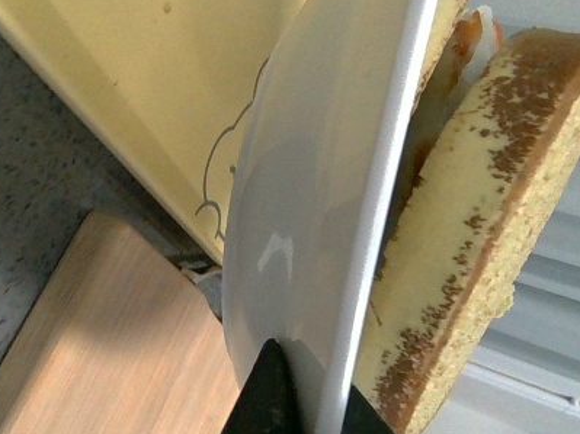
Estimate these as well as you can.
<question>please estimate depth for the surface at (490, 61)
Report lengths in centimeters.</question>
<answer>Measured from the camera, the surface at (490, 61) is 12.8 cm away.</answer>
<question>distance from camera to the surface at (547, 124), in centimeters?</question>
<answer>Seen from the camera, the surface at (547, 124) lies at a depth of 11.8 cm.</answer>
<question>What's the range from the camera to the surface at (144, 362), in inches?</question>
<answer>Seen from the camera, the surface at (144, 362) lies at a depth of 8.5 in.</answer>
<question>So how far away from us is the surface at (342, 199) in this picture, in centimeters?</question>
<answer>The depth of the surface at (342, 199) is 7.5 cm.</answer>
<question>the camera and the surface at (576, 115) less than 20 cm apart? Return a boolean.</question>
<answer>True</answer>
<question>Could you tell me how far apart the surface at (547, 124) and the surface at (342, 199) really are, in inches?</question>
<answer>The distance of the surface at (547, 124) from the surface at (342, 199) is about 2.5 in.</answer>
